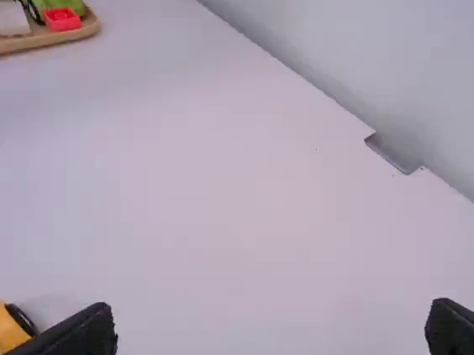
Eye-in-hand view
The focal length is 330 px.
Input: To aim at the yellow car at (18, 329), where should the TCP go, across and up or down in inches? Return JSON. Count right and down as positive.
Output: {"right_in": -5.8, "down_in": 3.1}
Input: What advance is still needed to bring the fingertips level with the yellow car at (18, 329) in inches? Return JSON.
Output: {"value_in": 2.6}
